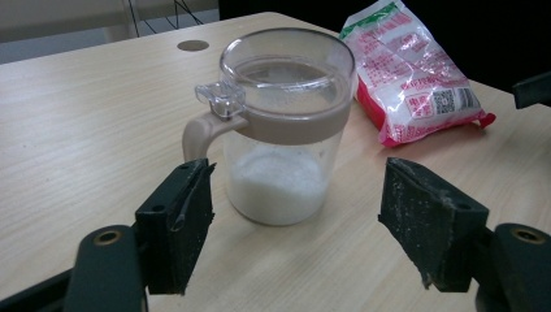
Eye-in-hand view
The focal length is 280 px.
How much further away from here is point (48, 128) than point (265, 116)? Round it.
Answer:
Around 0.13 m.
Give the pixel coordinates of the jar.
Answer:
(286, 130)
